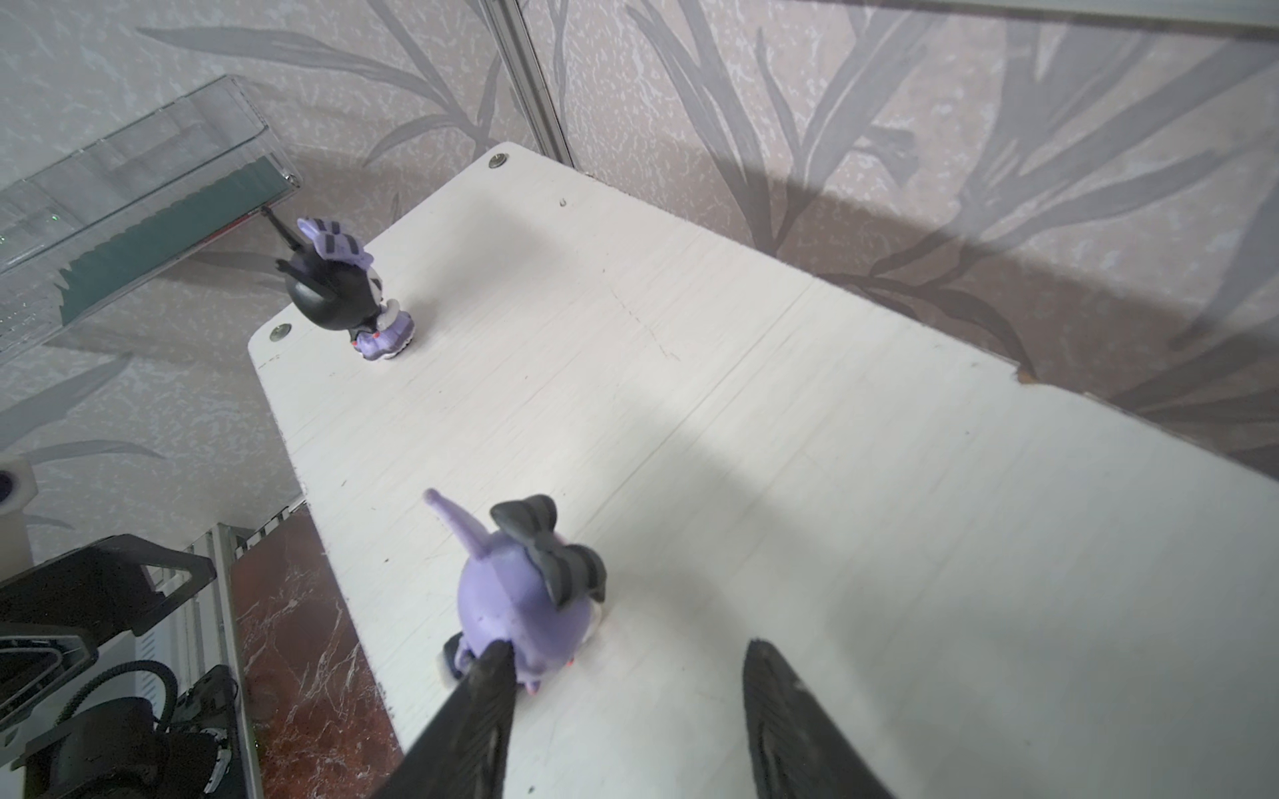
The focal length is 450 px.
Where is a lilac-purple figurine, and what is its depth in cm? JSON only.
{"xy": [530, 586], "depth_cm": 10.2}
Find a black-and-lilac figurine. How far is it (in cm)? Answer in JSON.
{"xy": [330, 278], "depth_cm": 17.8}
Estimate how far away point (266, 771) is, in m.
0.477
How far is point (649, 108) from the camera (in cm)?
49.6
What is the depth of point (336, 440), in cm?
19.9
